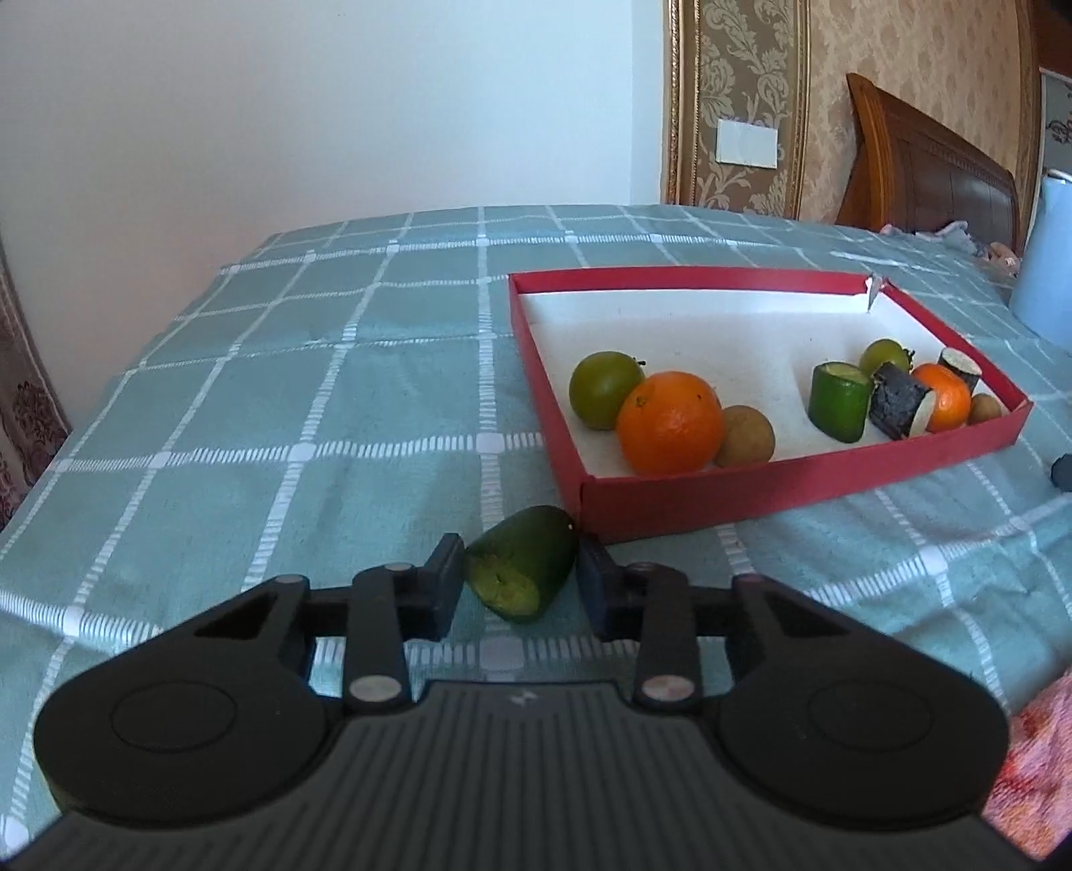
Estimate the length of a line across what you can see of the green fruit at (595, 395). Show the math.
Actual span ≈ 3.4 cm
Opposite edges: (581, 419), (622, 353)
Apparent span = √((622 - 581)² + (419 - 353)²) = 78 px
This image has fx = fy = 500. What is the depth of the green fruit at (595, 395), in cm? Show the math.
Depth = focal length × actual span / apparent span = 500 × 3.4 / 78 = 21.8 cm
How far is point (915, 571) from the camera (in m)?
0.151
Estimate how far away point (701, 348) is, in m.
0.285
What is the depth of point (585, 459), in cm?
20.9
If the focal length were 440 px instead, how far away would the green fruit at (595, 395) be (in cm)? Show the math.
Depth = focal length × actual span / apparent span = 440 × 3.4 / 78 = 19.2 cm
